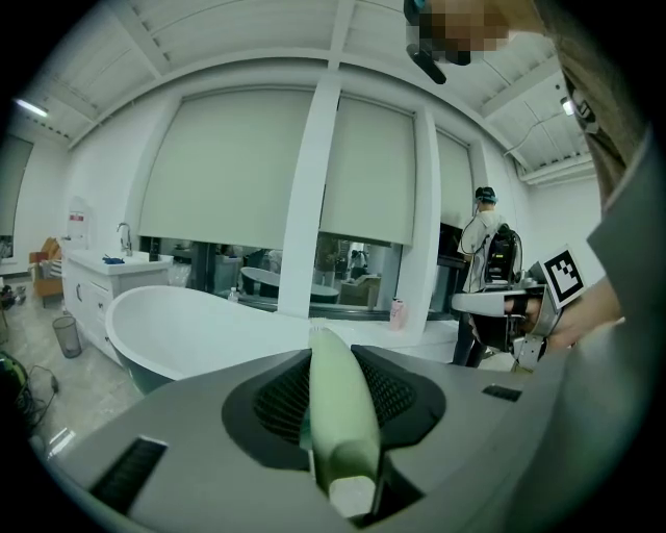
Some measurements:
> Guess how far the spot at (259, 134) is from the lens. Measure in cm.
The distance between the lens and the spot at (259, 134) is 99.9 centimeters.
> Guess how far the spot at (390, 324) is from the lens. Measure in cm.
The distance between the lens and the spot at (390, 324) is 117.0 centimeters.
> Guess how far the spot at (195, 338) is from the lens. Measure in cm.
The distance between the lens and the spot at (195, 338) is 67.2 centimeters.
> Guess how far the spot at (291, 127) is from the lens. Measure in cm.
The distance between the lens and the spot at (291, 127) is 102.9 centimeters.
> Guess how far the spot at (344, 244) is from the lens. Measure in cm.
The distance between the lens and the spot at (344, 244) is 140.5 centimeters.
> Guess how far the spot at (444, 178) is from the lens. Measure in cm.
The distance between the lens and the spot at (444, 178) is 126.9 centimeters.
